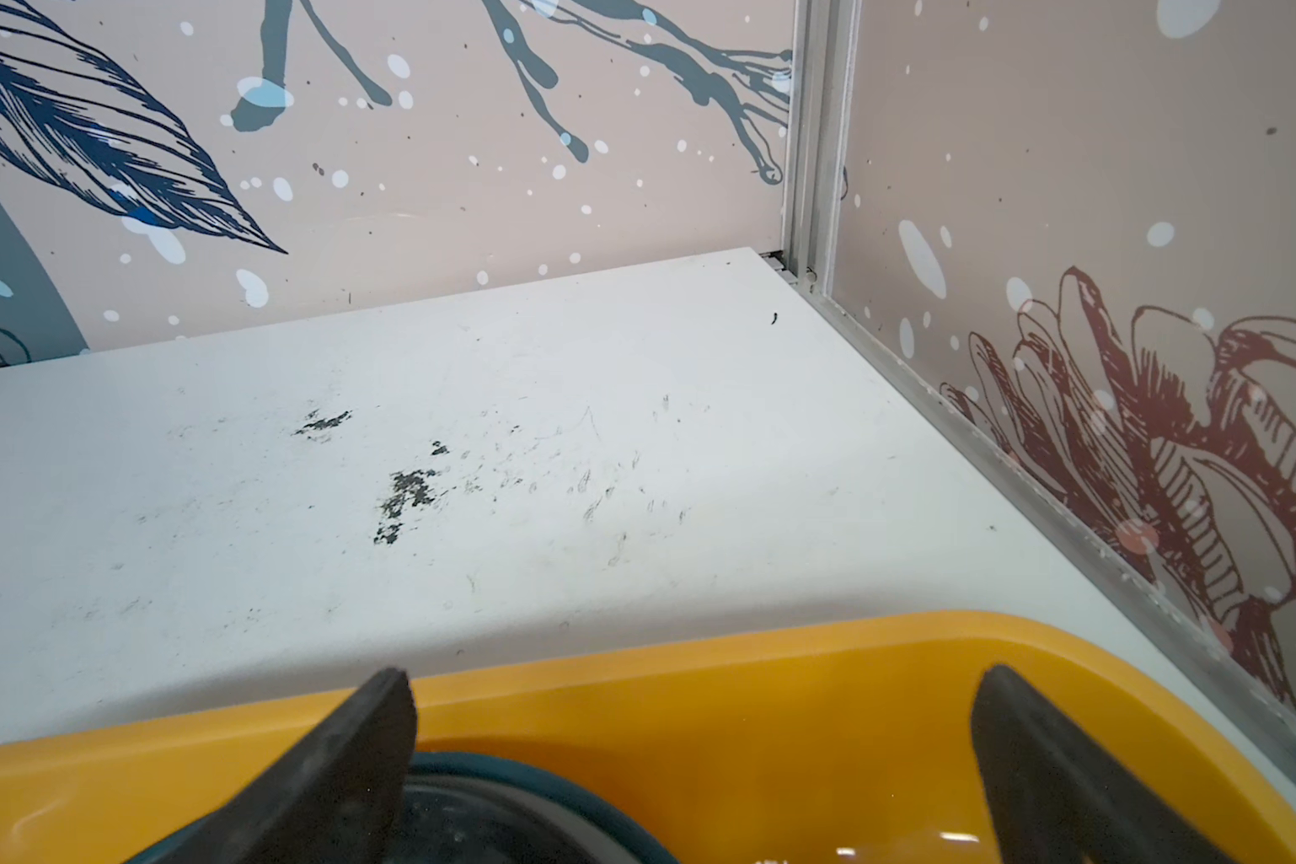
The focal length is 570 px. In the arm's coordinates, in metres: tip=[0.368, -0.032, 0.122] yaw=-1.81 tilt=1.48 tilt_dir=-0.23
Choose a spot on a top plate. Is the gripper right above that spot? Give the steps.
Top plate: at (502, 818)
Going straight down, the gripper lands: below the image
Gap right in the image ≈ -0.040 m
Gap up in the image ≈ 0.000 m
Image right, in the arm's axes = (cos(yaw), sin(yaw)) = (cos(-1.81), sin(-1.81)) = (-0.237, -0.972)
Image up, in the arm's axes = (-sin(yaw), cos(yaw)) = (0.972, -0.237)
Move = gap right * image right + gap up * image up = -0.040 * (-0.237, -0.972) + 0.000 * (0.972, -0.237) = (0.009, 0.039) m
New position = tip + move = (0.368, -0.032) + (0.009, 0.039) = (0.377, 0.007) m
Distance to move = sqrt(0.009^2 + 0.039^2) = 0.040 m
Lined up (within 0.02 m)? 0.040 >= 0.02, so no
